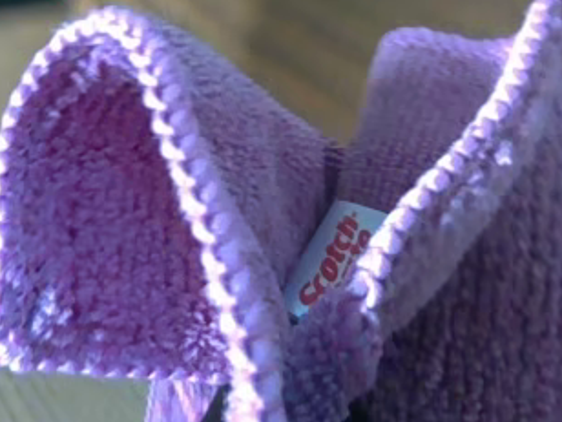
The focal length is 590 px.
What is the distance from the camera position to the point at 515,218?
124mm

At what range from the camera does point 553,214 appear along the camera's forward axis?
0.125 m

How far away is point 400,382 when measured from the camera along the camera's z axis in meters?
0.114

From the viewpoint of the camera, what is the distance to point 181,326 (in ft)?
0.389

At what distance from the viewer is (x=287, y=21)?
8.35 inches

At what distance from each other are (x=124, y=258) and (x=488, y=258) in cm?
7.3

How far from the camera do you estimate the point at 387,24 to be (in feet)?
0.629

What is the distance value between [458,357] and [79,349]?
72 mm

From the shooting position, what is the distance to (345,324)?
7.9 cm

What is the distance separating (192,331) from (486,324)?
0.058 meters

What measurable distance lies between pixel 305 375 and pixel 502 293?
0.192 feet

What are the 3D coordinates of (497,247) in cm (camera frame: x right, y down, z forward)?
(4.4, 0.7, 12.2)

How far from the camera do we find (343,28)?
199 millimetres

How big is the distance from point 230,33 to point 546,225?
14.3 centimetres

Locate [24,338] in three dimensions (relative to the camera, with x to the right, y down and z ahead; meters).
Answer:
(-0.047, 0.023, 0.109)

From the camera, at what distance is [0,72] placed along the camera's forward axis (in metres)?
0.289

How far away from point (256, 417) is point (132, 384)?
137 mm

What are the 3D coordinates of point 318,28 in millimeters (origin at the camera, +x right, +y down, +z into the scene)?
(13, -64, 204)
